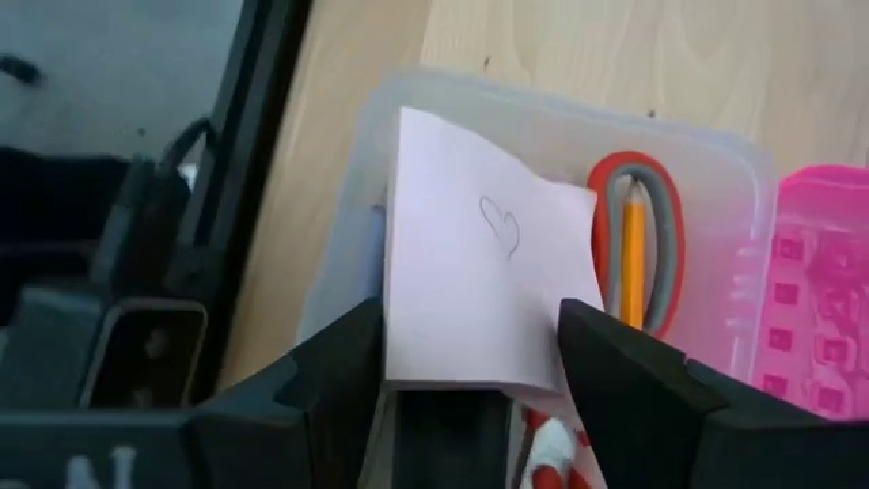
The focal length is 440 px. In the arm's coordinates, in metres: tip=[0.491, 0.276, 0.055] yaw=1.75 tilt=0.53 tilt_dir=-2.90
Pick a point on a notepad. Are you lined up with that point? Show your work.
Notepad: at (474, 265)
Spot straight below the gripper: (478, 321)
Gap right in the picture ≈ -0.001 m
Gap up in the picture ≈ 0.013 m
Picture right, in the arm's axes = (cos(yaw), sin(yaw)) = (cos(1.75), sin(1.75)) = (-0.178, 0.984)
Picture up, in the arm's axes = (-sin(yaw), cos(yaw)) = (-0.984, -0.178)
Move = gap right × picture right + gap up × picture up = -0.001 × (-0.178, 0.984) + 0.013 × (-0.984, -0.178) = (-0.013, -0.003) m
New position = tip + move = (0.491, 0.276) + (-0.013, -0.003) = (0.478, 0.273) m
Distance to move = √((-0.013)² + (-0.003)²) = 0.013 m
Lined up (within 0.02 m)? 0.013 < 0.02, so yes
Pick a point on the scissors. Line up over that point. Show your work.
Scissors: at (663, 245)
Spot straight below the gripper: (478, 321)
Gap right in the picture ≈ 0.065 m
Gap up in the picture ≈ 0.025 m
Picture right, in the arm's axes = (cos(yaw), sin(yaw)) = (cos(1.75), sin(1.75)) = (-0.178, 0.984)
Picture up, in the arm's axes = (-sin(yaw), cos(yaw)) = (-0.984, -0.178)
Move = gap right × picture right + gap up × picture up = 0.065 × (-0.178, 0.984) + 0.025 × (-0.984, -0.178) = (-0.036, 0.060) m
New position = tip + move = (0.491, 0.276) + (-0.036, 0.060) = (0.455, 0.336) m
Distance to move = √((-0.036)² + 0.060²) = 0.070 m
Lined up to begin with (within 0.02 m)? 0.070 ≥ 0.02, so no
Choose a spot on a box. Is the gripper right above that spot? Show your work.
Box: at (706, 162)
Spot straight below the gripper: (478, 321)
Gap right in the picture ≈ 0.090 m
Gap up in the picture ≈ 0.058 m
Picture right, in the arm's axes = (cos(yaw), sin(yaw)) = (cos(1.75), sin(1.75)) = (-0.178, 0.984)
Picture up, in the arm's axes = (-sin(yaw), cos(yaw)) = (-0.984, -0.178)
Move = gap right × picture right + gap up × picture up = 0.090 × (-0.178, 0.984) + 0.058 × (-0.984, -0.178) = (-0.073, 0.078) m
New position = tip + move = (0.491, 0.276) + (-0.073, 0.078) = (0.418, 0.354) m
Distance to move = √((-0.073)² + 0.078²) = 0.107 m
Lined up (within 0.02 m)? 0.107 ≥ 0.02, so no
